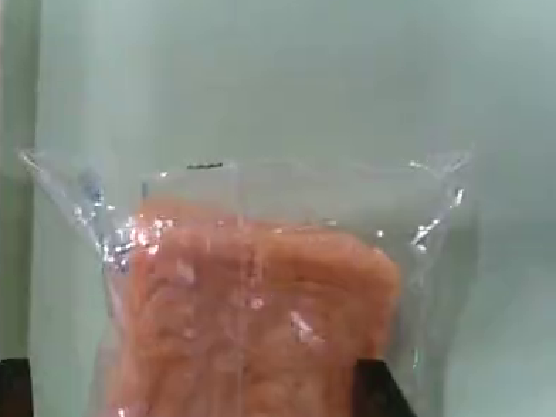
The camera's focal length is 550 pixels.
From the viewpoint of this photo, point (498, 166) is 17.9cm away.
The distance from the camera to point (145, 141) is 17.4cm.
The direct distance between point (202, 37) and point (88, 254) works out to 8.0cm.
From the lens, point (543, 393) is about 18.9cm away.
